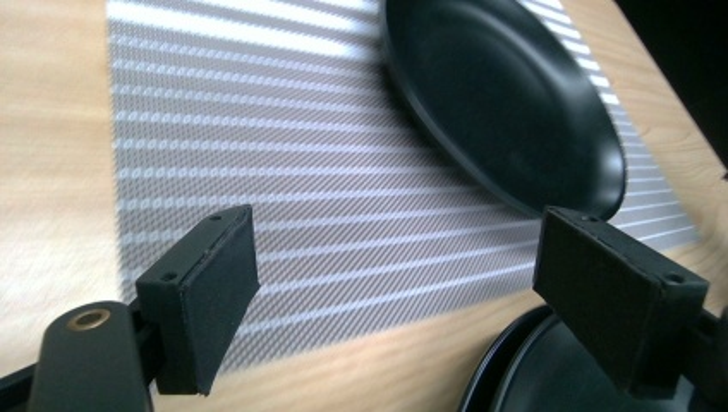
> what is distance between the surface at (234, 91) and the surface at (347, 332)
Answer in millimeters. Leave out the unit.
120
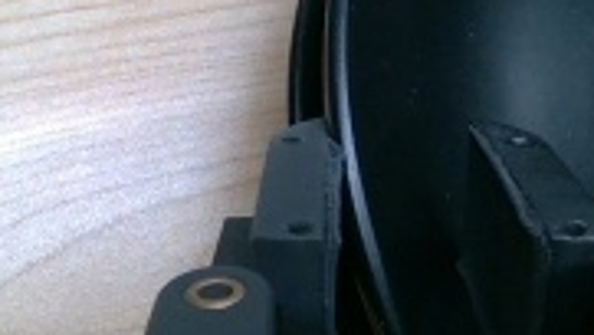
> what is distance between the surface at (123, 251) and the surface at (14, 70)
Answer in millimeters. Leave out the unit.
42
